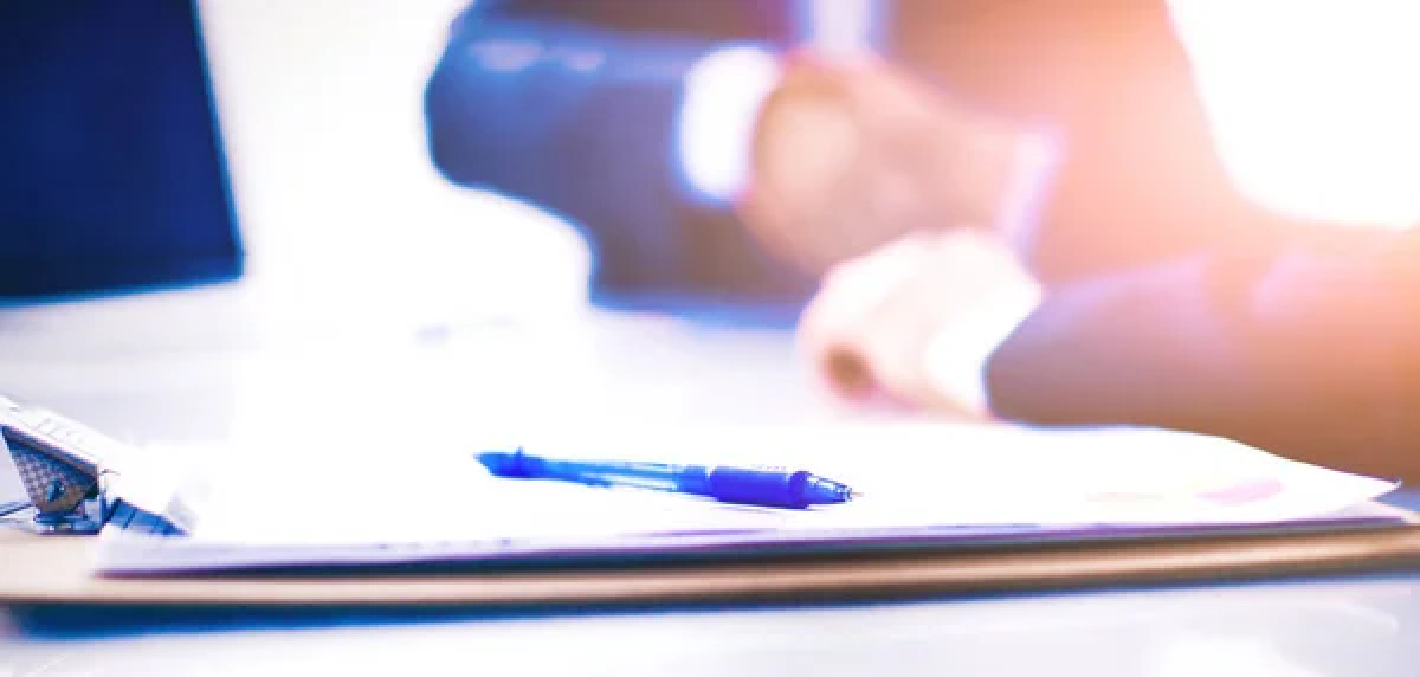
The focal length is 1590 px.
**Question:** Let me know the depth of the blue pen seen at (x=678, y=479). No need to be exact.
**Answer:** 38 centimetres

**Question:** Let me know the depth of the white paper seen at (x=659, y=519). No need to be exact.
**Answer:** 37 centimetres

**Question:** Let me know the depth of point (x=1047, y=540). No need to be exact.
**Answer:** 36 centimetres

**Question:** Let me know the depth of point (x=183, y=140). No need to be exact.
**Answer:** 55 centimetres

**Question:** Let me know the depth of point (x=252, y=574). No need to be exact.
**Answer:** 35 centimetres

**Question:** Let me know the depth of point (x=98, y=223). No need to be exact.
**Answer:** 56 centimetres

